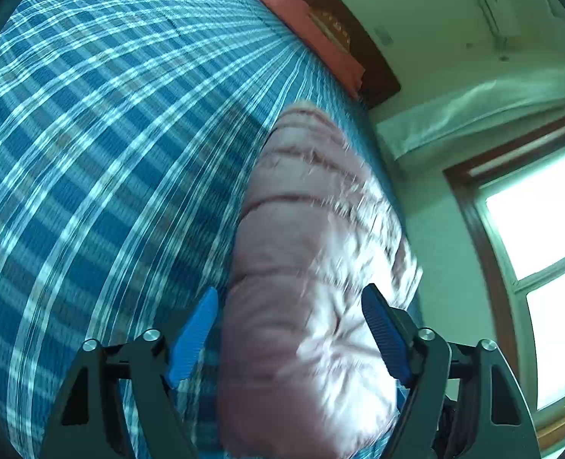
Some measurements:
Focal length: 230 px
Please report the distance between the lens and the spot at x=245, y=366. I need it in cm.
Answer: 10.4
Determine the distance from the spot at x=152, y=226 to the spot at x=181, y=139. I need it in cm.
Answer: 9.1
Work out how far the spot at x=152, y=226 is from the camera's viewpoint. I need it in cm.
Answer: 14.6
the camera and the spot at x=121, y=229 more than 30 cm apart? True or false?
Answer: False
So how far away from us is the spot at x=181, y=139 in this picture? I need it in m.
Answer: 0.190
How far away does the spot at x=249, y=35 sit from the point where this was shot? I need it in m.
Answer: 0.423
